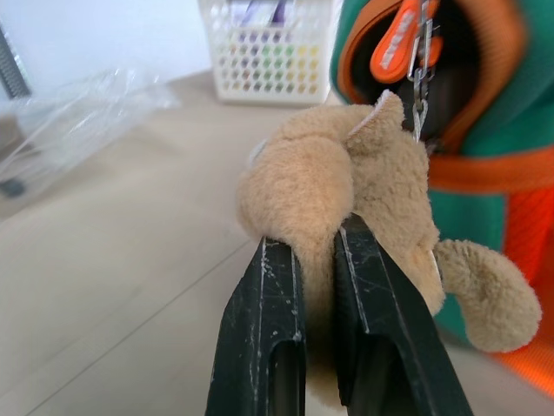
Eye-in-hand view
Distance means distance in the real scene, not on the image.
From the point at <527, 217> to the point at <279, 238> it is 10.0cm.
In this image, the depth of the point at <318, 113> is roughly 10.0cm.
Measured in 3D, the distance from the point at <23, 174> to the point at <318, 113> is 28.7cm.
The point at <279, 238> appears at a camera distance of 7.3cm.
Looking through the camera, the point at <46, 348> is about 17.9cm away.
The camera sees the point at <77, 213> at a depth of 28.3cm.
